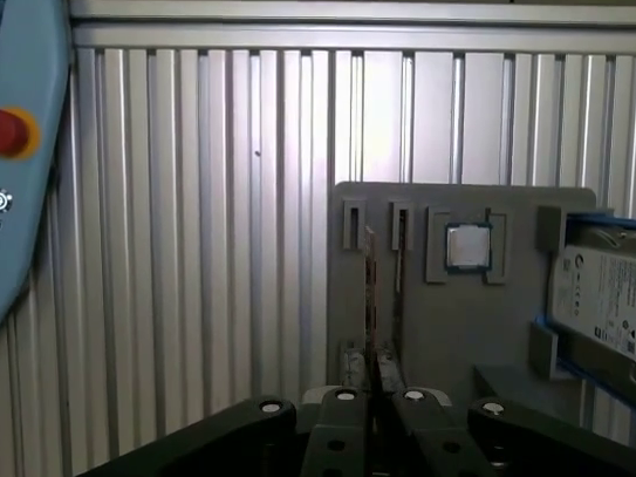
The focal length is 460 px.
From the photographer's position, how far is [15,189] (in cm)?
33.8

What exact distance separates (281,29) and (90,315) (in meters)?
0.273

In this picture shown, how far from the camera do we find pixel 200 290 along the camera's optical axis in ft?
1.229

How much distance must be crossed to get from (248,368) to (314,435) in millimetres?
300

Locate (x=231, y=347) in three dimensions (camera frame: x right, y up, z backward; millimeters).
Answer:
(-70, -88, -379)

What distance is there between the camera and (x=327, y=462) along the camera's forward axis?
0.083 meters

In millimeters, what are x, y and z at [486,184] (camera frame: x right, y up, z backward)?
(132, 42, -357)

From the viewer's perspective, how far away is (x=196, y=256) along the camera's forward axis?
1.220 ft

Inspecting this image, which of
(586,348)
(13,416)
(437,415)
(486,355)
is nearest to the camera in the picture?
(437,415)

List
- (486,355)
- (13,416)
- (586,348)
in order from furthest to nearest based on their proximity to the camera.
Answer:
1. (13,416)
2. (486,355)
3. (586,348)

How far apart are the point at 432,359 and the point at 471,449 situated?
11.58 inches

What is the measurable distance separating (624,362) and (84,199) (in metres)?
0.394

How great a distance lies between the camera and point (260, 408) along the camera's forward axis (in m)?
0.108

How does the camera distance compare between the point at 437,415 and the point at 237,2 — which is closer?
the point at 437,415

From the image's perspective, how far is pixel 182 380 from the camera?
1.253 feet

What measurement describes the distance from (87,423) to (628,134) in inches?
19.60

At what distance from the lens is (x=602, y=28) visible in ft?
1.134

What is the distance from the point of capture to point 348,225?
336 millimetres

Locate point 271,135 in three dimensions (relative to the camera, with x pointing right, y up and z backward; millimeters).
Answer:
(-36, 80, -361)

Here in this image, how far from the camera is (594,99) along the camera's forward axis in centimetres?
35.0

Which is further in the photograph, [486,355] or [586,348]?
[486,355]

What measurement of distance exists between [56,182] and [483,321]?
0.355 meters

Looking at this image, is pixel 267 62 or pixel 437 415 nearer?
pixel 437 415
